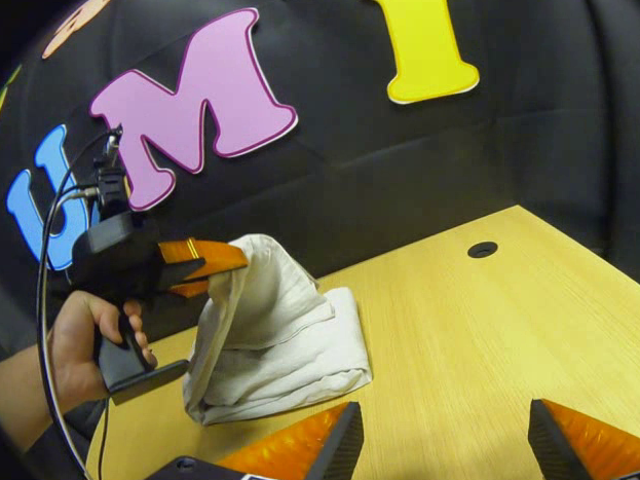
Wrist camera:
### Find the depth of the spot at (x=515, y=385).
about 251 mm

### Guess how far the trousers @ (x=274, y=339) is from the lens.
about 447 mm

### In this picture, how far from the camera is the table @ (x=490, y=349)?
about 313 mm

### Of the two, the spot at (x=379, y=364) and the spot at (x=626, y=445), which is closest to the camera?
the spot at (x=626, y=445)

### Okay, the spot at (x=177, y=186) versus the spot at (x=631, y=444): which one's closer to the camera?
the spot at (x=631, y=444)

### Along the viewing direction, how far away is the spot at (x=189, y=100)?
about 500 mm

